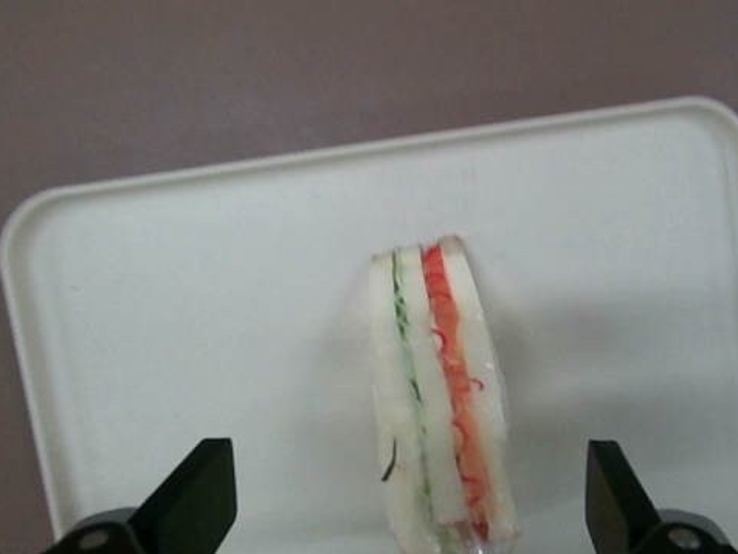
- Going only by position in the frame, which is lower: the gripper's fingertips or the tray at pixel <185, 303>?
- the gripper's fingertips
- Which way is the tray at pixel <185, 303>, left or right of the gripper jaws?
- left
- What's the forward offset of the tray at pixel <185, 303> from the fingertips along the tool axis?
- about 0.141 meters
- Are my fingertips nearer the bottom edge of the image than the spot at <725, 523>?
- no
